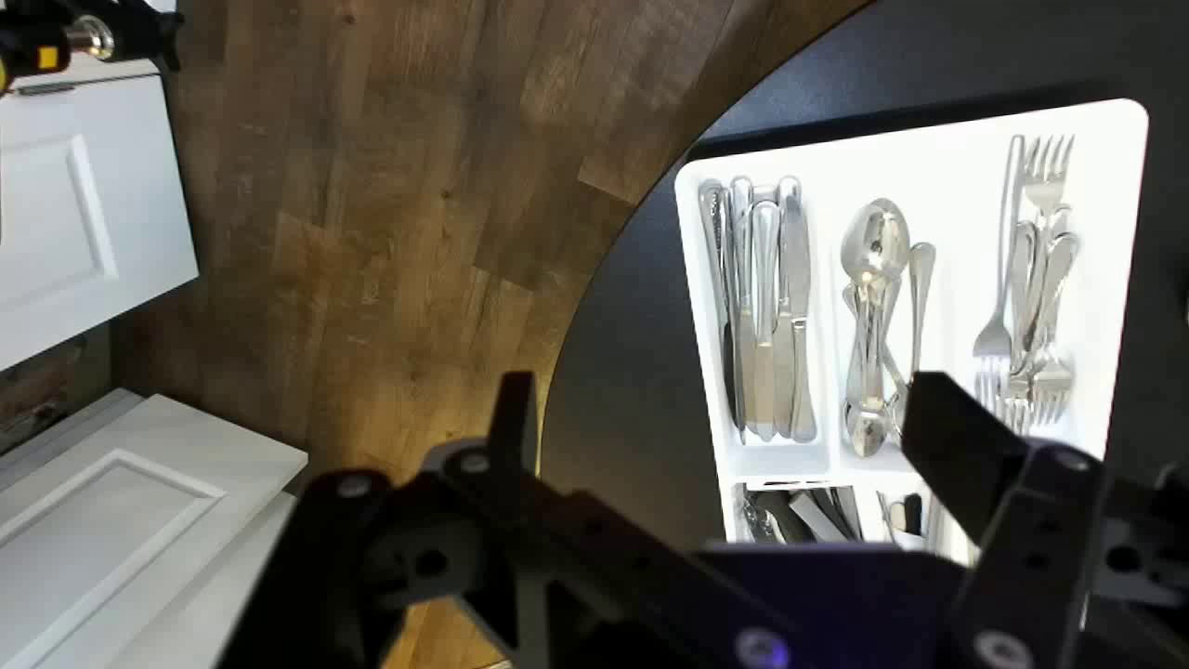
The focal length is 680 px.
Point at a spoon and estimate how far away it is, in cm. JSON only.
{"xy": [877, 235], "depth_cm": 50.5}
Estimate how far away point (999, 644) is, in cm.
6.9
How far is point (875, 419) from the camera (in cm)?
56.0
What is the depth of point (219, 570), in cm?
156.6
